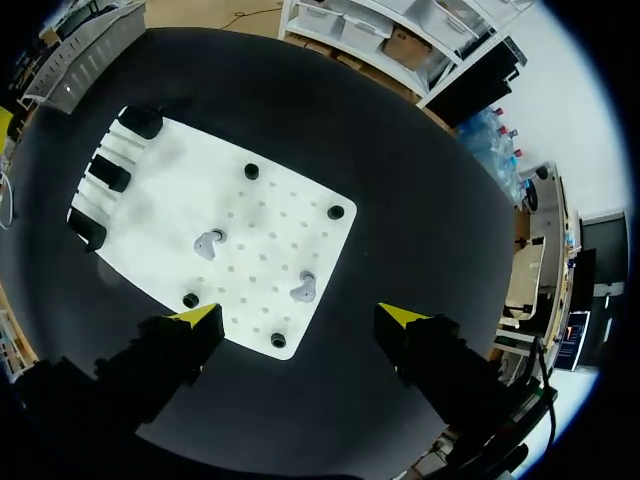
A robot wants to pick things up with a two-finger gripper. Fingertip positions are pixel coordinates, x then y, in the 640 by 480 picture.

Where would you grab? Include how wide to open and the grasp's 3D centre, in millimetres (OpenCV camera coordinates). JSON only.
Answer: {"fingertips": [[289, 266], [307, 309]], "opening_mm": 38, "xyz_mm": [-7, 45, 167]}

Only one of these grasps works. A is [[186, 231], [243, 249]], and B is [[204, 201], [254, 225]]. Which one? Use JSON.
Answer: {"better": "A", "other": "misses"}

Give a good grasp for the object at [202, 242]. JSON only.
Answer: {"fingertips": [[194, 232], [235, 254]]}

